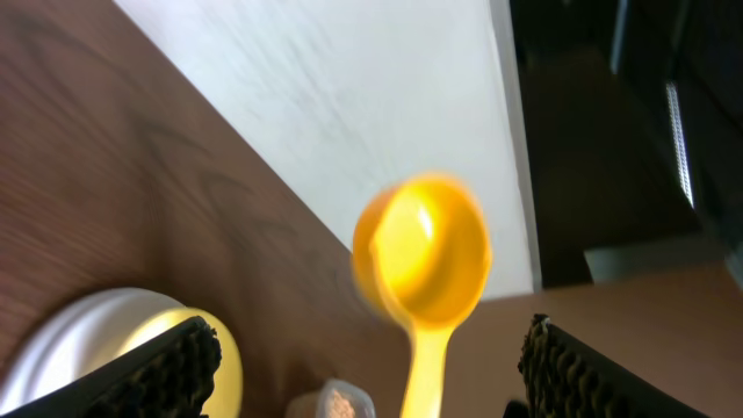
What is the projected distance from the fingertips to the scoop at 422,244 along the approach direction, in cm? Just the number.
7.7
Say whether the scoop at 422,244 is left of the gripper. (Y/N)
N.
